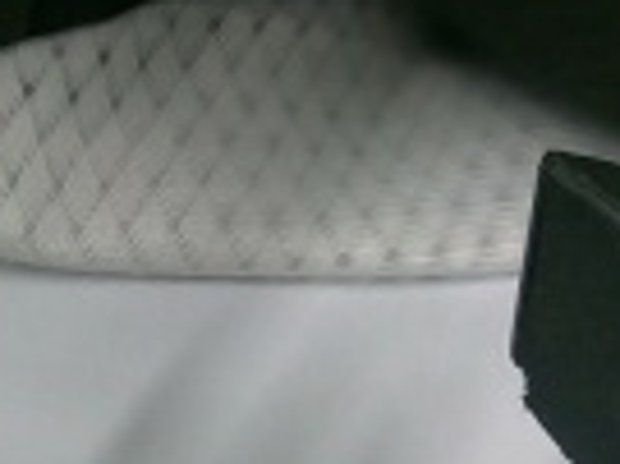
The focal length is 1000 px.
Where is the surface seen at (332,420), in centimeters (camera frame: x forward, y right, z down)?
(14.2, 0.3, 2.7)

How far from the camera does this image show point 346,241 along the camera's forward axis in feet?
0.510

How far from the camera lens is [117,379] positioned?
142mm

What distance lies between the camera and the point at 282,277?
15.3cm

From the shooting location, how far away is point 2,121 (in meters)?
0.150

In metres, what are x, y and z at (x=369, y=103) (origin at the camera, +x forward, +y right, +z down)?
(0.168, 0.009, -0.021)

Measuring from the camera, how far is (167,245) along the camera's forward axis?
0.150 metres

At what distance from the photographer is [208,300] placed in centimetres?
15.0

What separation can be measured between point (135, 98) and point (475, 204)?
5.6 cm

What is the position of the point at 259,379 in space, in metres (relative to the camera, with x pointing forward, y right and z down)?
(0.145, -0.008, 0.021)

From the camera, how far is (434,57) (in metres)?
0.175

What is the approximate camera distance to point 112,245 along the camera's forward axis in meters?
0.148

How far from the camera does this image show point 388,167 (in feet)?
0.535

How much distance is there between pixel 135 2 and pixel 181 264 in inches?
1.81

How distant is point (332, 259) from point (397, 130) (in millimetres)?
27
